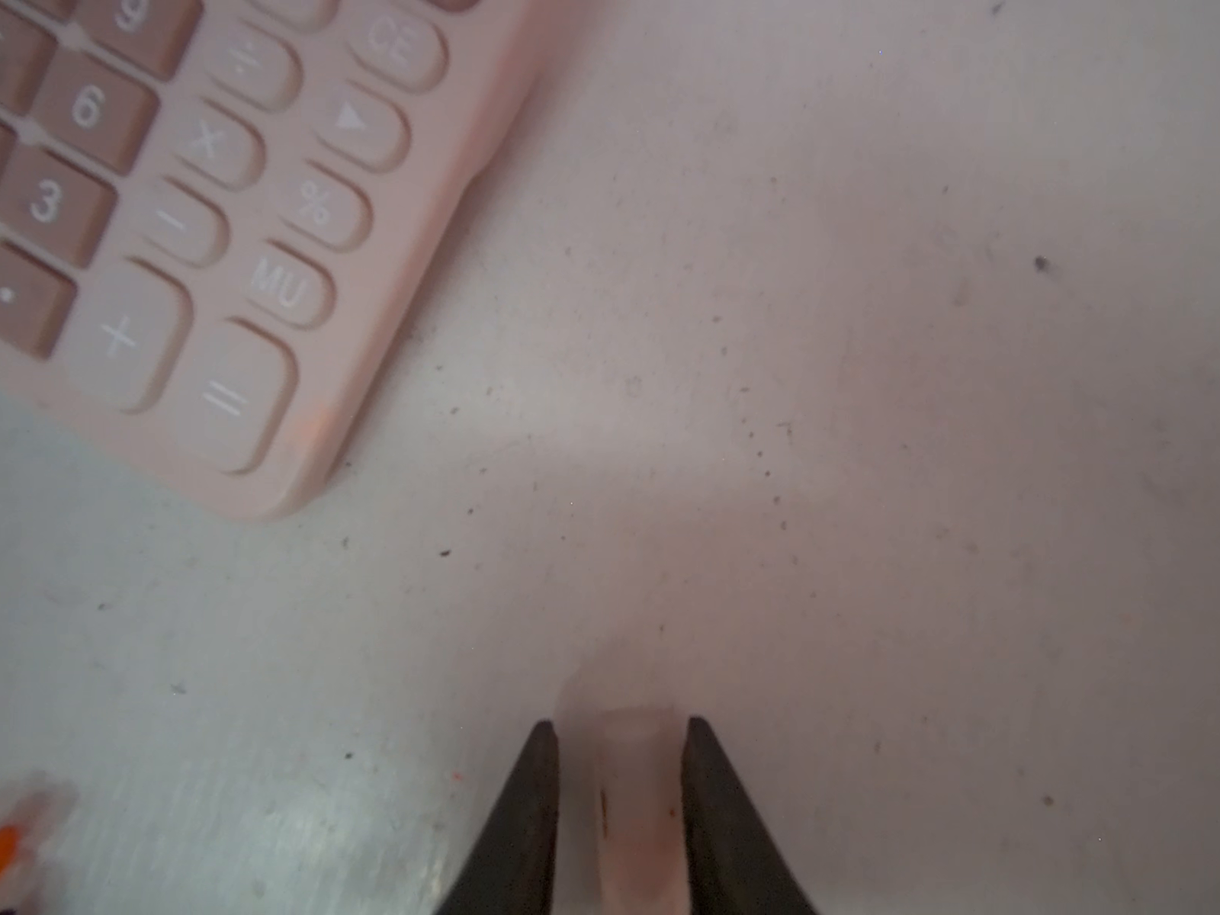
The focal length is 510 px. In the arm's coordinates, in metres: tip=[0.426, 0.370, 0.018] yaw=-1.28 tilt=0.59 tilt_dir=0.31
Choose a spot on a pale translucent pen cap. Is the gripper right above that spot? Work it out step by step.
Pale translucent pen cap: pixel (636, 799)
Where the gripper would land: (607, 738)
Offset right in the image: about 0.005 m
Offset up in the image: about -0.010 m
Image right, in the arm's axes = (cos(yaw), sin(yaw)) = (cos(-1.28), sin(-1.28)) = (0.287, -0.958)
Image up, in the arm's axes = (-sin(yaw), cos(yaw)) = (0.958, 0.287)
Move = offset right * image right + offset up * image up = 0.005 * (0.287, -0.958) + (-0.010) * (0.958, 0.287) = (-0.008, -0.008) m
Target = tip + move = (0.426, 0.370) + (-0.008, -0.008) = (0.418, 0.362) m
Length of the move = sqrt((-0.008)^2 + (-0.008)^2) = 0.011 m
Lined up (within 0.02 m)? 0.011 < 0.02, so yes
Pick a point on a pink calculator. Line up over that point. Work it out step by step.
Pink calculator: pixel (148, 199)
Where the gripper would land: (607, 738)
Offset right in the image: about -0.078 m
Offset up in the image: about 0.091 m
Image right, in the arm's axes = (cos(yaw), sin(yaw)) = (cos(-1.28), sin(-1.28)) = (0.287, -0.958)
Image up, in the arm's axes = (-sin(yaw), cos(yaw)) = (0.958, 0.287)
Move = offset right * image right + offset up * image up = -0.078 * (0.287, -0.958) + 0.091 * (0.958, 0.287) = (0.065, 0.101) m
Target = tip + move = (0.426, 0.370) + (0.065, 0.101) = (0.491, 0.471) m
Length of the move = sqrt(0.065^2 + 0.101^2) = 0.120 m
Lined up to begin with (within 0.02 m)? 0.120 >= 0.02, so no
